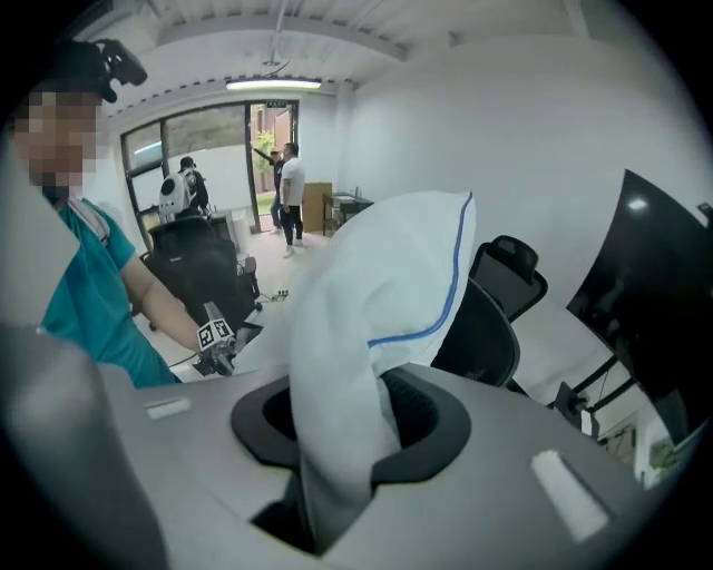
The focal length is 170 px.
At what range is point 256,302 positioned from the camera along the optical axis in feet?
5.284

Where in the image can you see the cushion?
[379,312]

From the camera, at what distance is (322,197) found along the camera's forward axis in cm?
291.4

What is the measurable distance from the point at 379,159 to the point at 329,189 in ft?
4.395

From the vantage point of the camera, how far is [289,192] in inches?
80.76

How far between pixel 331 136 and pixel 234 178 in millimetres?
1936

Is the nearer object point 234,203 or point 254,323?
point 254,323

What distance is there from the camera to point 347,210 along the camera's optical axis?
222.8cm

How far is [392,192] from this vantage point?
1901 millimetres

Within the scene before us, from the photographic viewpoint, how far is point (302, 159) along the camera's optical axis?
263.9 centimetres

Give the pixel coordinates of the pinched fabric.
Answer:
(335,457)

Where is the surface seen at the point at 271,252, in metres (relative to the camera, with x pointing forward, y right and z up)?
(2.529, -1.380, 0.484)

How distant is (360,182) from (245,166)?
2.173 m

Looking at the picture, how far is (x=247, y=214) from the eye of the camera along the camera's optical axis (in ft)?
9.381

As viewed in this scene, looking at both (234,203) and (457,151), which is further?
(234,203)

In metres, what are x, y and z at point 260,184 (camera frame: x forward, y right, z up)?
(2.693, -1.846, 1.876)

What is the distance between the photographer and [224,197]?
243.2 cm

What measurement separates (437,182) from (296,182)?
178.7 centimetres

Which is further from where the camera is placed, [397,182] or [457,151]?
[397,182]
